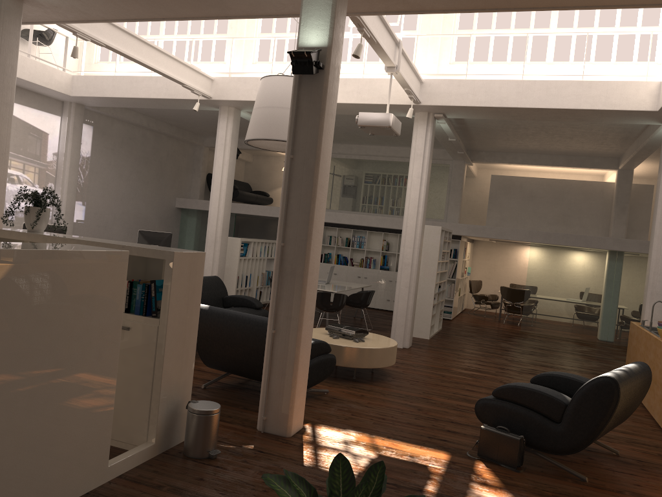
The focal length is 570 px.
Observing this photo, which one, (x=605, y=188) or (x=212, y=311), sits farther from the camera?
(x=605, y=188)

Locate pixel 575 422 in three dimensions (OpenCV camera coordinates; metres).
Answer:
(2.47, 1.76, 5.79)

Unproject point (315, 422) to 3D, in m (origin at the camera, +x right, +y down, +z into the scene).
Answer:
(-0.18, 2.05, 6.75)

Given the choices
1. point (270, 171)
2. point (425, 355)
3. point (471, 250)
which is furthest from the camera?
point (270, 171)

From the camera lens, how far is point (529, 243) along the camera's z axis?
18.1 meters

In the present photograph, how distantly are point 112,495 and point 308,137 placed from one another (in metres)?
3.82

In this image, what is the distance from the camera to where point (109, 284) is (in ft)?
14.8

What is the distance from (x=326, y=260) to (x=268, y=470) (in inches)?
548

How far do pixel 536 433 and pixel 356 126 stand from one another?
1148 cm

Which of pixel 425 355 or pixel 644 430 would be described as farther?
pixel 425 355

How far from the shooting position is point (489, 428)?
6185 mm

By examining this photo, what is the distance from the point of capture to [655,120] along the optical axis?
10.8m

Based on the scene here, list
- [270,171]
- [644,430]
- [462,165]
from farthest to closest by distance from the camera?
[270,171] → [462,165] → [644,430]

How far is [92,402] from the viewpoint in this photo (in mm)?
4462

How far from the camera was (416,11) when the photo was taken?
6891mm

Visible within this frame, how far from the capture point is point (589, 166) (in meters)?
16.9

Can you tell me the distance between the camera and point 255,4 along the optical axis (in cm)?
722

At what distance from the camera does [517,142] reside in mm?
15862

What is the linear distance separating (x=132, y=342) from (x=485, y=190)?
18.3m

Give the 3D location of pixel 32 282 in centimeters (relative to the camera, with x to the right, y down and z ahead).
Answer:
(-198, 22, 379)

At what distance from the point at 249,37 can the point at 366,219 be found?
6.73 metres

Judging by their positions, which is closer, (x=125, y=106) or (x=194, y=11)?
(x=194, y=11)

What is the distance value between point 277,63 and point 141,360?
392 inches
